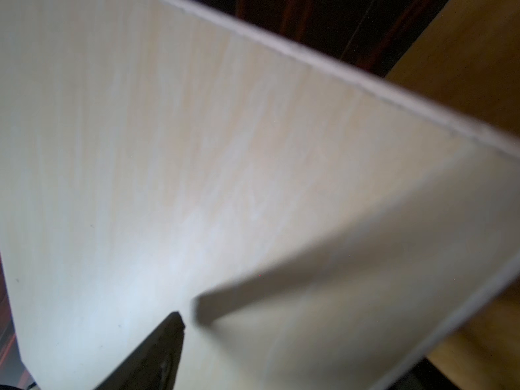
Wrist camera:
Prompt: Tell me how much farther the gripper must advance to line up with the pale board seen at 196,160. Measure in cm. A rough figure will do.
Response: 1cm

Prompt: Give me the in-plane correction for aiming the gripper at the pale board seen at 196,160. Measure in cm. A rough figure will do.
Response: 3cm to the left, then 6cm up

